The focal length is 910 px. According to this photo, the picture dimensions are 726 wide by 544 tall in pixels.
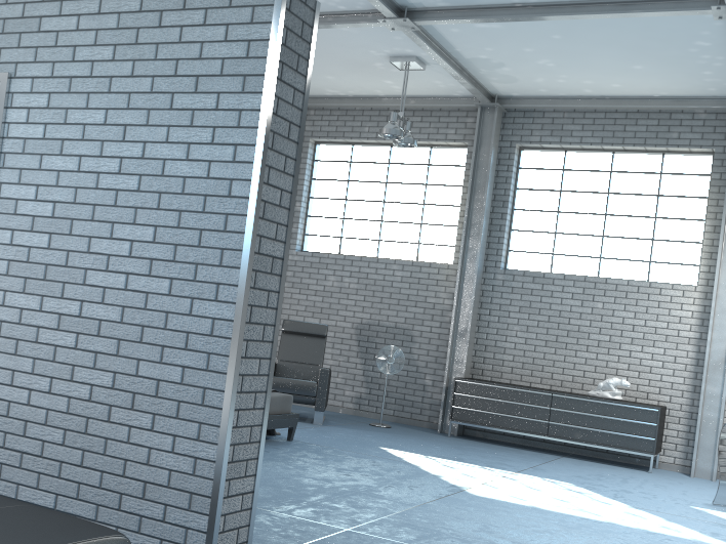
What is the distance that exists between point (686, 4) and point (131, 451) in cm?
569

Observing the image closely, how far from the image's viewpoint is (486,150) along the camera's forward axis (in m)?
10.8

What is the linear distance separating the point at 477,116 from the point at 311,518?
6735 millimetres

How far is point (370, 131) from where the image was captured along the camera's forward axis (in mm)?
11716

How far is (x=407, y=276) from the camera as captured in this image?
37.0 feet

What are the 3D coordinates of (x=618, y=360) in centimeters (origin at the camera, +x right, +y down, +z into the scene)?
(284, 98, 1010)

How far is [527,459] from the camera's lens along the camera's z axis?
9150mm

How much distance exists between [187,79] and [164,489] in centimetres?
173

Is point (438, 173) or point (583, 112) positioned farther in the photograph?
point (438, 173)

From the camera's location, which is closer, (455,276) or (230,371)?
(230,371)

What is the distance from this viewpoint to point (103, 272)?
157 inches

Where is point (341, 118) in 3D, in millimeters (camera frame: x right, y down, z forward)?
(-275, -1994, 11917)

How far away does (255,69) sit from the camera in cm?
374

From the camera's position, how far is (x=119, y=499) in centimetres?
381

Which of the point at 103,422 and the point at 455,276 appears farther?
the point at 455,276

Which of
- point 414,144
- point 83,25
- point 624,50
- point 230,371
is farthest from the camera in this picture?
point 414,144

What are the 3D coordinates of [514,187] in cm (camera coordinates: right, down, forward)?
(181, -100, 1098)

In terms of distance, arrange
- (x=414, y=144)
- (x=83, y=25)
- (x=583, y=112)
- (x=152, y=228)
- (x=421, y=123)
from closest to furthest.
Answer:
(x=152, y=228) → (x=83, y=25) → (x=414, y=144) → (x=583, y=112) → (x=421, y=123)

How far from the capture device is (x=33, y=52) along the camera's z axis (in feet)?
14.1

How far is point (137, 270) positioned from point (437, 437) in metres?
6.67

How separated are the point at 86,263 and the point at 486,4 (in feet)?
16.6

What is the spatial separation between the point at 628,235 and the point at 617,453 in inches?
96.8

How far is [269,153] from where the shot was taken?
3.74 meters
